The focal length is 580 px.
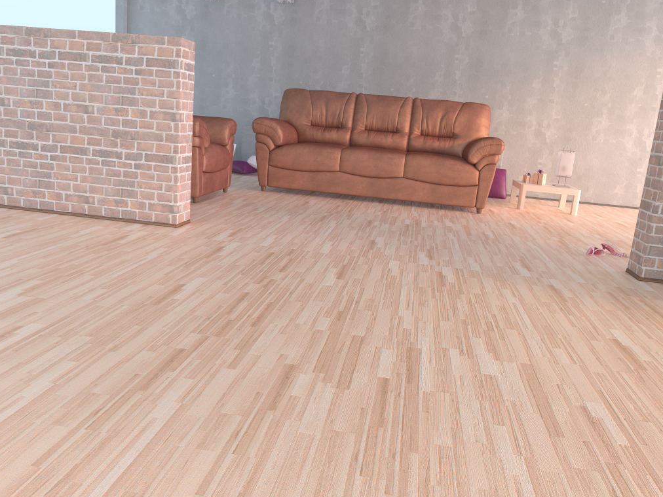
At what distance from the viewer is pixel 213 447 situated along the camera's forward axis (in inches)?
48.3

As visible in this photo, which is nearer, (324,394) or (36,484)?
(36,484)

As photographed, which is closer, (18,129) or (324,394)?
(324,394)

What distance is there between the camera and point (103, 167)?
338 centimetres

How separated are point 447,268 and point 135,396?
6.23 ft

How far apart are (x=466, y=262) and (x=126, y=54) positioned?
220 cm

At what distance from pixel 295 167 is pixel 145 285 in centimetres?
302

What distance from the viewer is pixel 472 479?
119cm

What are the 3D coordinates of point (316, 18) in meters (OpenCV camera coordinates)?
(-0.17, -2.59, 6.53)

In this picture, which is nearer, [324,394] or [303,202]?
[324,394]

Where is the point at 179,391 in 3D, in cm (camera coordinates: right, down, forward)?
(-38, 36, 145)

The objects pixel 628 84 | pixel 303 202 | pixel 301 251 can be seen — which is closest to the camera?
pixel 301 251

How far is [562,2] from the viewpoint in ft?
20.1

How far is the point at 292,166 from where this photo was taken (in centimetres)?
513

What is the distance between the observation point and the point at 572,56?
622cm

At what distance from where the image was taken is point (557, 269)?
3156 millimetres

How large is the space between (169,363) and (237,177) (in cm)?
476

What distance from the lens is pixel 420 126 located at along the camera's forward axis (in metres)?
5.59

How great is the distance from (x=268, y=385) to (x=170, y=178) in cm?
210

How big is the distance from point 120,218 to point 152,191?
27 cm

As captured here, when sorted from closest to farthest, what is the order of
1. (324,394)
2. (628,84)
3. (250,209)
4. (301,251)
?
(324,394) → (301,251) → (250,209) → (628,84)

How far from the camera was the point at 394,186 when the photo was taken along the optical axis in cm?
505

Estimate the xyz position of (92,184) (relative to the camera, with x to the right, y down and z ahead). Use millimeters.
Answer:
(-1403, -373, 3413)
